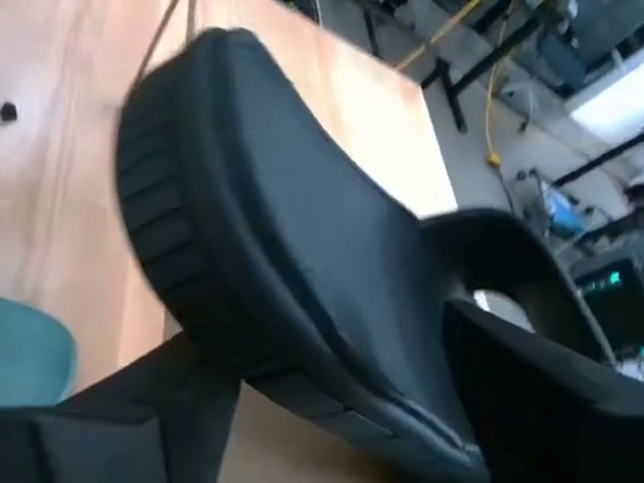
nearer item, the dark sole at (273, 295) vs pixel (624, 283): The dark sole at (273, 295)
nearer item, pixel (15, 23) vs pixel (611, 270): Pixel (15, 23)
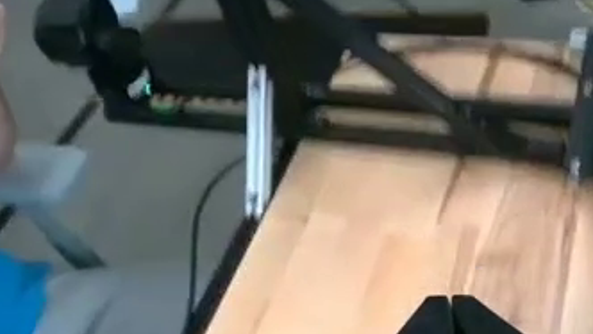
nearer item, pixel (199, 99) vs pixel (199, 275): Pixel (199, 275)
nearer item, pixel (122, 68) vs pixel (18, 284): Pixel (122, 68)
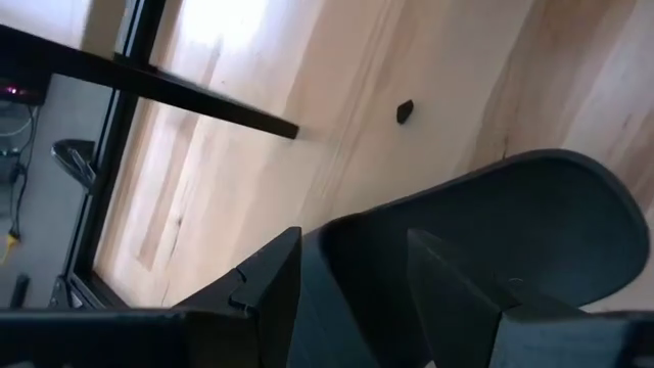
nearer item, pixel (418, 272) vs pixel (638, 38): Pixel (418, 272)
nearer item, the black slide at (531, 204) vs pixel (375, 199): The black slide at (531, 204)
